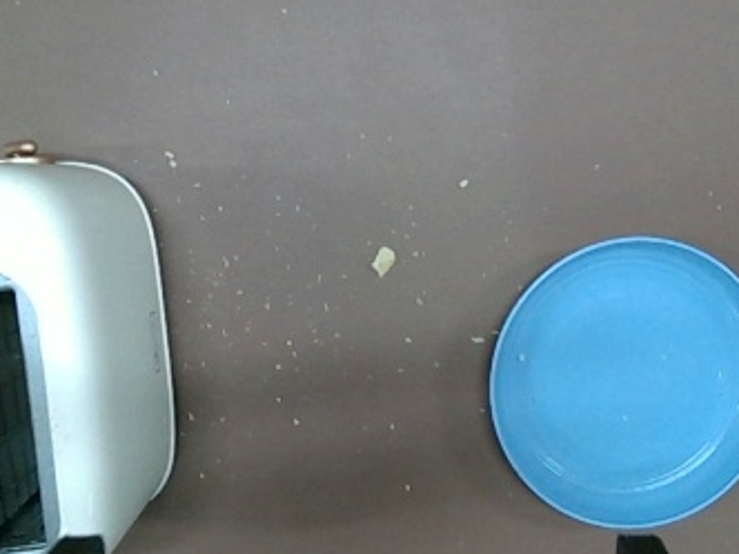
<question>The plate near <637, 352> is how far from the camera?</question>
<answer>The plate near <637, 352> has a depth from the camera of 59.2 centimeters.</answer>
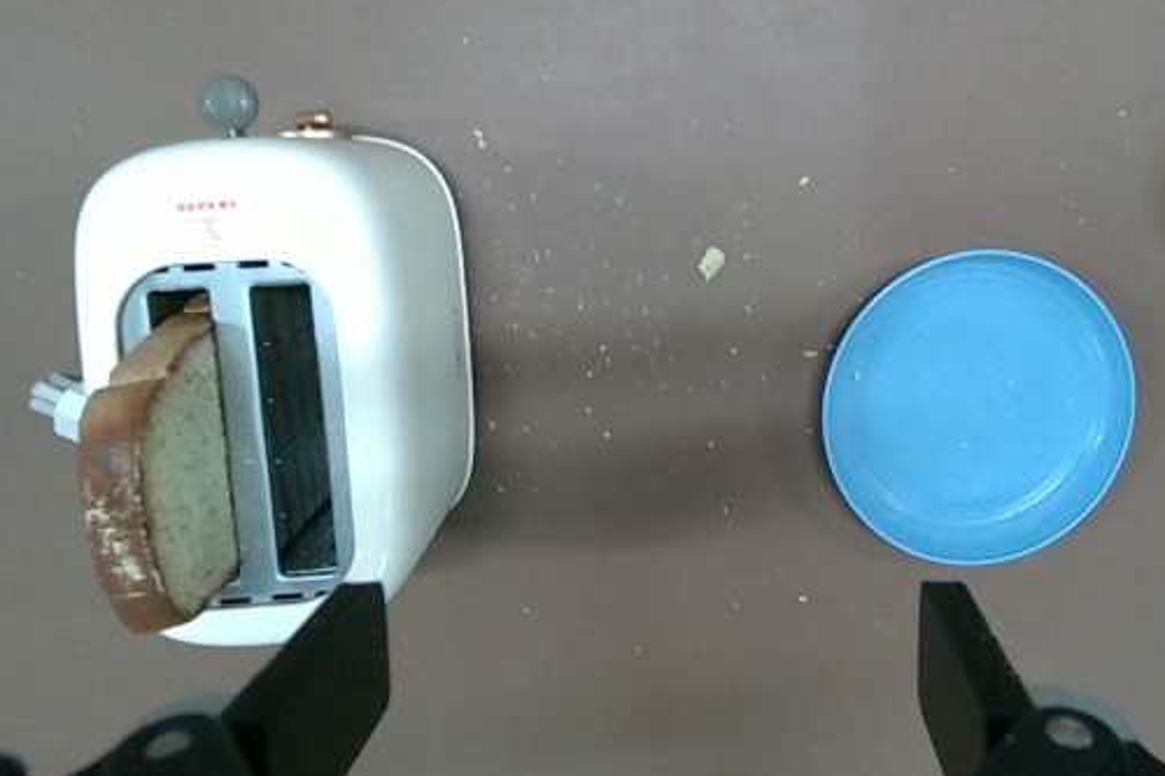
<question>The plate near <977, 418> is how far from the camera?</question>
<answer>The plate near <977, 418> has a depth from the camera of 56.9 centimeters.</answer>
